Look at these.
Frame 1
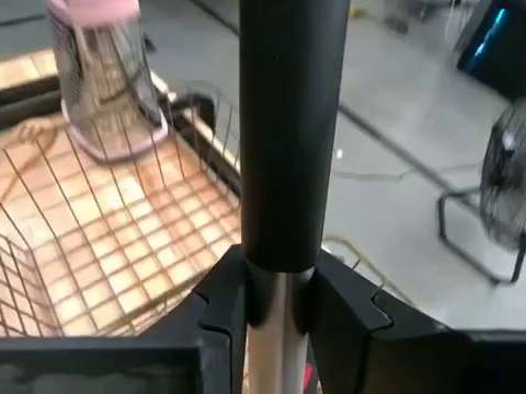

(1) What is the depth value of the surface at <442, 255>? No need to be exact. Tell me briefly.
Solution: Estimated at 139 centimeters.
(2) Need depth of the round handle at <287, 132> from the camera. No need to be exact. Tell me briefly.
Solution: Approximately 7 centimeters.
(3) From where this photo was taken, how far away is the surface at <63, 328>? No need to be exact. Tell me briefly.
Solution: Roughly 34 centimeters from the viewpoint.
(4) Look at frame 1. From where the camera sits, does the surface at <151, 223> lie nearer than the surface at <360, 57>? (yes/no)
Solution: Yes
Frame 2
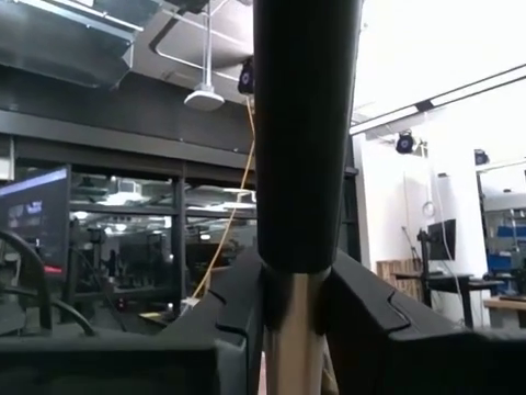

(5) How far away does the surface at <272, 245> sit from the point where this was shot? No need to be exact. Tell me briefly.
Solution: The surface at <272, 245> sits about 8 centimeters away.
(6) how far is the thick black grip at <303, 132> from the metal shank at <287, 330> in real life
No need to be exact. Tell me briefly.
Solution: They're about 5 centimeters apart.
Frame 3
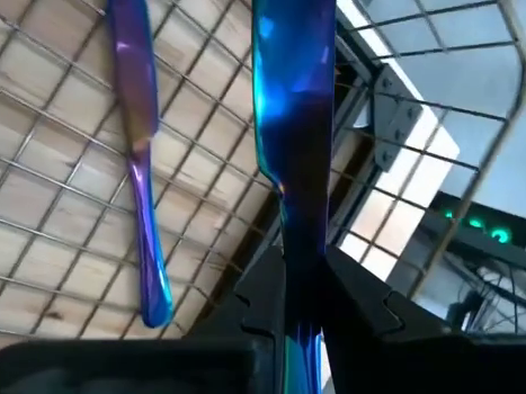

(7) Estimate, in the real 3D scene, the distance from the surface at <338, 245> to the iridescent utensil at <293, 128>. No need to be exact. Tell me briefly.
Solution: Straight line: 22 centimeters.
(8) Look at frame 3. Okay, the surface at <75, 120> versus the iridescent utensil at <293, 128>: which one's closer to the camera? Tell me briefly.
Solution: The closer one is the iridescent utensil at <293, 128>.
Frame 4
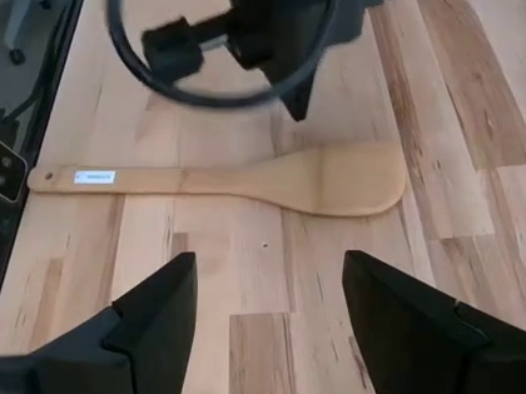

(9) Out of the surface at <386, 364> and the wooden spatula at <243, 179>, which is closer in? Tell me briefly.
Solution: I'd say the surface at <386, 364>.
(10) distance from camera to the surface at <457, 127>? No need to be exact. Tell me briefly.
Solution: Roughly 31 centimeters from the viewpoint.
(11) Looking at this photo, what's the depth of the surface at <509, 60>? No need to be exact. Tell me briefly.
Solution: Approximately 34 centimeters.
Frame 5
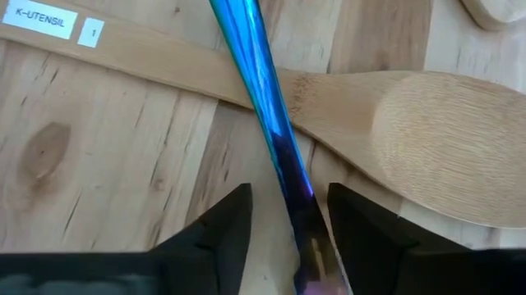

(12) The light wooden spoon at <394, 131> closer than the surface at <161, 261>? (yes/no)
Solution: No
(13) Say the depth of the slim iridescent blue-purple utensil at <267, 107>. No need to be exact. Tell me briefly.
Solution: Somewhere near 10 centimeters.
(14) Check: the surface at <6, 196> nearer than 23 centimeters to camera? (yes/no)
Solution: Yes
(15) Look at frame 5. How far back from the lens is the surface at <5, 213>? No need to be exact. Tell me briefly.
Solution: 10 centimeters or so.
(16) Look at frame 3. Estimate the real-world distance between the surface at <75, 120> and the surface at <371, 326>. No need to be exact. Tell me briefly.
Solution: About 18 centimeters apart.
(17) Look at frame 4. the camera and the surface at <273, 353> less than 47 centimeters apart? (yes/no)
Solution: Yes
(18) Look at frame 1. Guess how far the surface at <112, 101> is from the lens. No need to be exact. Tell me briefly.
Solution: Its depth is about 43 centimeters.
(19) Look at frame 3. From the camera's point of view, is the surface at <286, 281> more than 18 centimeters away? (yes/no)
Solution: No
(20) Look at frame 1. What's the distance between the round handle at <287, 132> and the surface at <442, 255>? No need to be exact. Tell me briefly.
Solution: Straight line: 151 centimeters.
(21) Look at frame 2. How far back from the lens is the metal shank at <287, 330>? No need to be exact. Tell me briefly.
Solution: It's roughly 9 centimeters from the lens.
